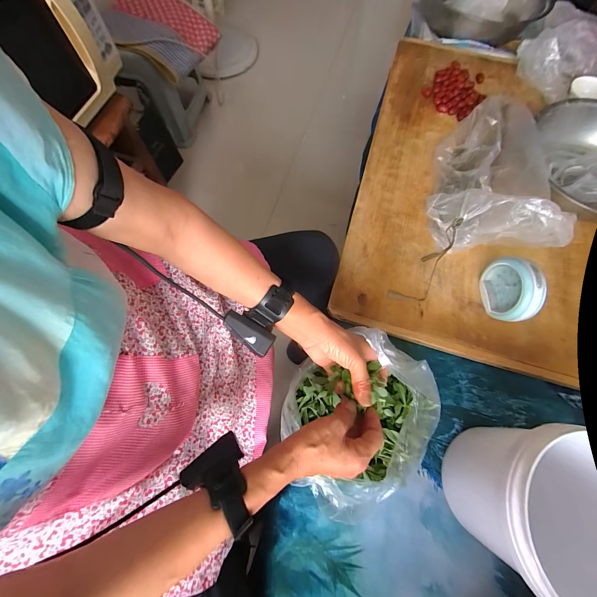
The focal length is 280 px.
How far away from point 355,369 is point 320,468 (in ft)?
0.396

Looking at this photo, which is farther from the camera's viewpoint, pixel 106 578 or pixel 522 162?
pixel 522 162

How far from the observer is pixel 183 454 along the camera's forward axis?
37.9cm

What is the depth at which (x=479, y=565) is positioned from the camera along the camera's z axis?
17.21 inches

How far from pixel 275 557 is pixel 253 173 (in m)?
1.513

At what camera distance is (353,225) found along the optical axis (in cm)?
60.5

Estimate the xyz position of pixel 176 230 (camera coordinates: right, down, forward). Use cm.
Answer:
(-12.9, -7.2, 29.9)

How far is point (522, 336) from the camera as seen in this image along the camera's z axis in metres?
0.536

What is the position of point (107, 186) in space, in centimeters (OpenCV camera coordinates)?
(-14.8, -8.7, 21.9)

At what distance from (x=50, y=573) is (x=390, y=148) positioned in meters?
0.854

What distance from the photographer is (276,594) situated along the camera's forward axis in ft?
1.370

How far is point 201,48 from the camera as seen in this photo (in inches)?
40.02

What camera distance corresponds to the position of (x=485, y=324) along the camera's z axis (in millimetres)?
541

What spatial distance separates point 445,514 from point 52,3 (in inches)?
43.79

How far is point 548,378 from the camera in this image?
1.677 feet

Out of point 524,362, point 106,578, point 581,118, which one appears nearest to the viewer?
point 106,578

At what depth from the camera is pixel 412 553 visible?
0.441 meters

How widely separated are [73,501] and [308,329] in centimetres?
30.0

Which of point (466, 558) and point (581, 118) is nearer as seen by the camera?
point (466, 558)

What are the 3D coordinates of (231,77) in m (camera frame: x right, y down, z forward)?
(-0.314, -1.034, 1.318)

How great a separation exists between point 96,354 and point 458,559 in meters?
0.588

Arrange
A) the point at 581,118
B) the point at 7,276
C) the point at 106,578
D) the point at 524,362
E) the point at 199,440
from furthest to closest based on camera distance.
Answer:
the point at 581,118 > the point at 524,362 > the point at 199,440 > the point at 106,578 > the point at 7,276

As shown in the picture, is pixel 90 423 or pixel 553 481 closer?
pixel 90 423
